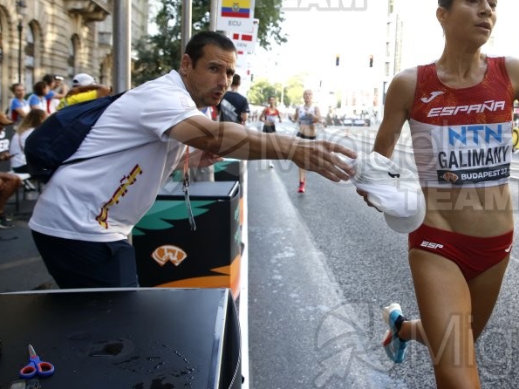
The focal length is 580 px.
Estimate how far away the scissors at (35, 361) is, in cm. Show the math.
Edges: (19, 370), (54, 370)
Physical size parallel to the image plane ≈ 9.3 cm
Size in the image = 54 - 19 = 35 px
Distance from the camera = focal length × physical size / size in the image = 580 × 9.3 / 35 = 154.1 cm
